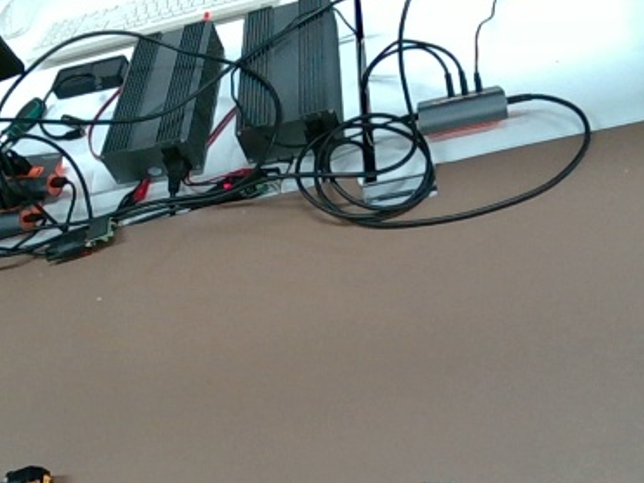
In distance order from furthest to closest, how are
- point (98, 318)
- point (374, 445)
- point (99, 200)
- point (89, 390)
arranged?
point (99, 200) → point (98, 318) → point (89, 390) → point (374, 445)

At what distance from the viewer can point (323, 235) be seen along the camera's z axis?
71.4 centimetres

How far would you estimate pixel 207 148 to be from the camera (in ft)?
2.804

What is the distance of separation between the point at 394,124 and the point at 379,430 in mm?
353

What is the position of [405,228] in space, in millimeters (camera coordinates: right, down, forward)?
(83, -12, 693)

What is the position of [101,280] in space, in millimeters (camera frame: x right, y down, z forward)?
(-255, 45, 760)

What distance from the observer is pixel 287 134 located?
771 mm

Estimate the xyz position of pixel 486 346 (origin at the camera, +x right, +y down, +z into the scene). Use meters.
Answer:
(0.142, 0.092, 0.590)

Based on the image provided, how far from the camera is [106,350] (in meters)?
0.696

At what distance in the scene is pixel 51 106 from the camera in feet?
3.322

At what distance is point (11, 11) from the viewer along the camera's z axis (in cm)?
123.5

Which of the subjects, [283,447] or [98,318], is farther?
[98,318]

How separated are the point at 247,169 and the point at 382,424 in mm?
347

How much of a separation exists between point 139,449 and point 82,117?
0.556 meters

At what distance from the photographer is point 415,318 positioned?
2.051ft

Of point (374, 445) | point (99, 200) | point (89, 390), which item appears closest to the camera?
point (374, 445)

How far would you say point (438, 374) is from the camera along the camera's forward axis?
23.04 inches

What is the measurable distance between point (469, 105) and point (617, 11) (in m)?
0.236

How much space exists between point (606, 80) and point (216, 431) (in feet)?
1.820

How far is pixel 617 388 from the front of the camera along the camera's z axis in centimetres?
54.0

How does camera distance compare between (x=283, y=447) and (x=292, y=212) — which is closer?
(x=283, y=447)

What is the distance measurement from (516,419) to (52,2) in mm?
1124
